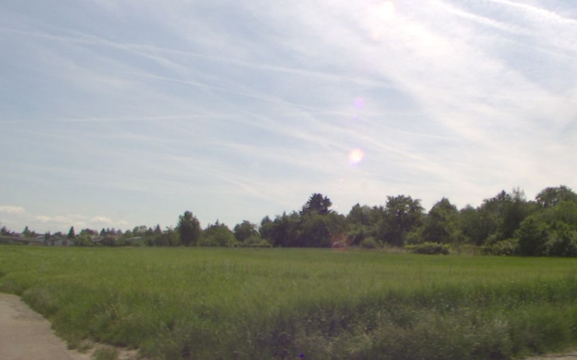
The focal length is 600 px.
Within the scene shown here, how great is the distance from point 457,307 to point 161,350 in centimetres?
454

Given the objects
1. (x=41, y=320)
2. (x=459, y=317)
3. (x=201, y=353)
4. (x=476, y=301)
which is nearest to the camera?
(x=201, y=353)

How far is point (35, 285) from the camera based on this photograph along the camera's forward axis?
861 inches

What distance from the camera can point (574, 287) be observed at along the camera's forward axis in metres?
10.5

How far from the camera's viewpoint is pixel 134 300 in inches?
454

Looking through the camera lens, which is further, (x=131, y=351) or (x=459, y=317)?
(x=131, y=351)

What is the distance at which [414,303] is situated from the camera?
880 centimetres

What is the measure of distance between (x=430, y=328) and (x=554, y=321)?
2550mm

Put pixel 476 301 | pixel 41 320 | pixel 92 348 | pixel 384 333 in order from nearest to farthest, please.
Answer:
pixel 384 333 → pixel 476 301 → pixel 92 348 → pixel 41 320

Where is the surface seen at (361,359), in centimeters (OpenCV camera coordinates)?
(85, 199, 670)

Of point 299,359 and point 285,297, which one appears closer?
point 299,359

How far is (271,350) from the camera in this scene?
7.16 meters

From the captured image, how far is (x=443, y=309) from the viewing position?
8.11 meters

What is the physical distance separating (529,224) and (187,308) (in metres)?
66.8

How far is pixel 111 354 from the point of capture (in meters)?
8.90

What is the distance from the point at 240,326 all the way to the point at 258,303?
0.58 m

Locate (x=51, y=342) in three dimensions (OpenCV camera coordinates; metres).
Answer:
(-4.32, 2.84, 10.84)

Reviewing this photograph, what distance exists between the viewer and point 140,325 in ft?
32.7

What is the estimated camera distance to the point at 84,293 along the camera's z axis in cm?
1530

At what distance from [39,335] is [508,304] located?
349 inches

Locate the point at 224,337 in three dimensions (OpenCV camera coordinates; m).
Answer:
(-0.85, 2.02, 7.82)

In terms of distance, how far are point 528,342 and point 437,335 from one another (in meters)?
1.62

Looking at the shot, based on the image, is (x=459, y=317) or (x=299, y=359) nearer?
(x=299, y=359)
